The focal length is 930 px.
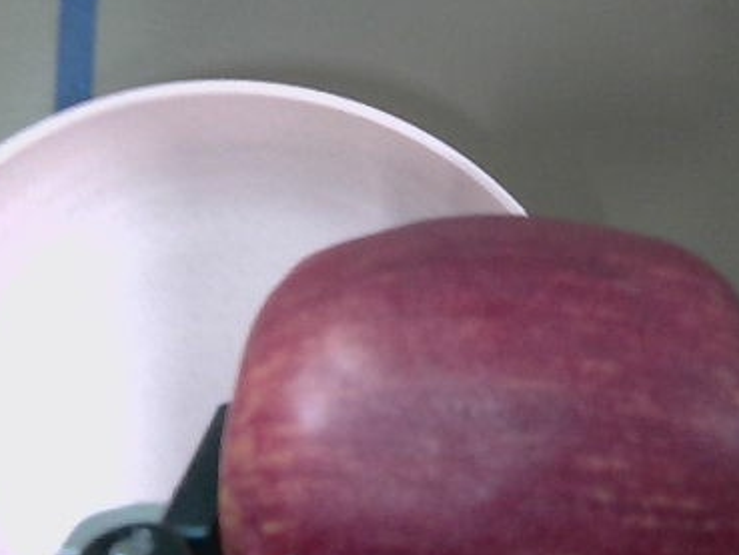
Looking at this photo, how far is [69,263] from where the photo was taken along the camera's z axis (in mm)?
259

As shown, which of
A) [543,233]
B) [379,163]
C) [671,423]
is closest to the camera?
[671,423]

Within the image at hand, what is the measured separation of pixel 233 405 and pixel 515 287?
0.043 m

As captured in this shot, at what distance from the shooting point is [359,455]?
0.372 ft

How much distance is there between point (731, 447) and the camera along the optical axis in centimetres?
11.3

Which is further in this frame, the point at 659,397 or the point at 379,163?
the point at 379,163

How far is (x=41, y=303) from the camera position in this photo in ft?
0.857

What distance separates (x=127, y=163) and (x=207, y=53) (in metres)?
0.037

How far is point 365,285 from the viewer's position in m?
0.126

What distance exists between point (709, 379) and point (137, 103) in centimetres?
16.8

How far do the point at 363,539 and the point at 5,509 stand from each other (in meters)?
0.191

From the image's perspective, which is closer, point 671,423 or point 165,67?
point 671,423

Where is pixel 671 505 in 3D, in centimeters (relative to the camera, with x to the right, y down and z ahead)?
(3.6, 2.7, 11.0)

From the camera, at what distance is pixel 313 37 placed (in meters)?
0.250

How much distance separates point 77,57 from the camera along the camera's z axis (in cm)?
25.1

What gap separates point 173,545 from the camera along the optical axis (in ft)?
0.372

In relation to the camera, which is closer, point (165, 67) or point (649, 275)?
point (649, 275)

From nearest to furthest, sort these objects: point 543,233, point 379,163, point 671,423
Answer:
point 671,423
point 543,233
point 379,163

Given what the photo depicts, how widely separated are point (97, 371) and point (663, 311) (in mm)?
185

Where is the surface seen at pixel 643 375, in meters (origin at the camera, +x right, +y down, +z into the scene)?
(0.034, 0.012, 0.115)

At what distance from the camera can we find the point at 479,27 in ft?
0.832

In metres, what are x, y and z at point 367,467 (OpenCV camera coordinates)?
(0.000, 0.023, 0.113)

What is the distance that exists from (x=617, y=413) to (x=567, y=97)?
0.523 ft
